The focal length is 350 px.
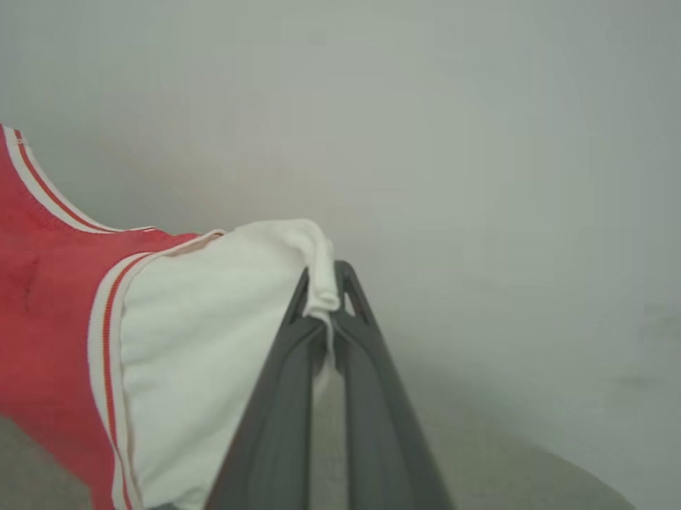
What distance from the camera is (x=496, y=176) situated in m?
0.344

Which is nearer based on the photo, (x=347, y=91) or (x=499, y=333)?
(x=347, y=91)

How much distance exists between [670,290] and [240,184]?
0.482 metres

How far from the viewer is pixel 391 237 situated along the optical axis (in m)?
0.401

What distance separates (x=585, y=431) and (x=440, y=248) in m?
0.353

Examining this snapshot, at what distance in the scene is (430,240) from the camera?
0.393 m

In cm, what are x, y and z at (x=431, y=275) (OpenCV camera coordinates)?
(10.8, 2.5, 41.6)

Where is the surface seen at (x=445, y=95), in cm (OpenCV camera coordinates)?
(9.6, -14.6, 31.8)

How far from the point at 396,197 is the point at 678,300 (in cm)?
31.5

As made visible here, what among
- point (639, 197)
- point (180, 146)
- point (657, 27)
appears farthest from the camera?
point (180, 146)

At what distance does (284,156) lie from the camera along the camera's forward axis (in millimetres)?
380

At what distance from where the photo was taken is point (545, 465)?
12.70 inches

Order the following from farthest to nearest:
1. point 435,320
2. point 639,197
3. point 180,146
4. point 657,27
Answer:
point 435,320 > point 180,146 > point 639,197 > point 657,27

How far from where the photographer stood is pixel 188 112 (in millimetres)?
378

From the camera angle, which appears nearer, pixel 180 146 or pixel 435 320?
pixel 180 146

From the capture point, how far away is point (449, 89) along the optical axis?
0.315 m

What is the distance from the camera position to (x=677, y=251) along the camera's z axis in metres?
0.340

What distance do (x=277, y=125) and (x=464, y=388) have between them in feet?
1.404

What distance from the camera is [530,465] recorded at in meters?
0.314

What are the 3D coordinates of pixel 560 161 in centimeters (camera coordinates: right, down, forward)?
(20.4, -8.7, 32.5)

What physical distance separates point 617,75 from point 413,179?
7.32 inches

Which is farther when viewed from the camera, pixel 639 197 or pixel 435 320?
pixel 435 320

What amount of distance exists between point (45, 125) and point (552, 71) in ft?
1.927
